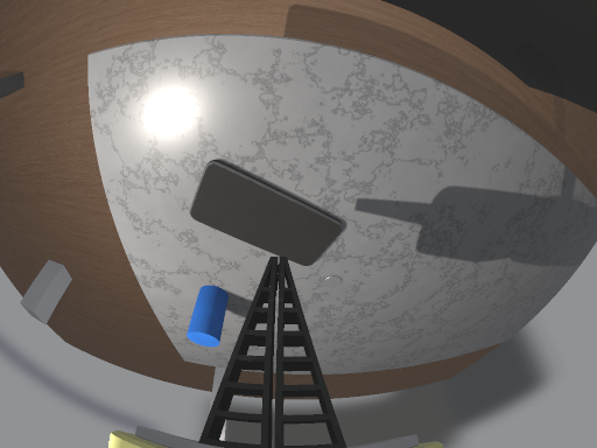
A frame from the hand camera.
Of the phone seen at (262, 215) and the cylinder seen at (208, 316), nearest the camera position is the phone.
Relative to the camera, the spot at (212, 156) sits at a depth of 21.1 cm.
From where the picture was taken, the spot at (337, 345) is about 46.3 cm away.
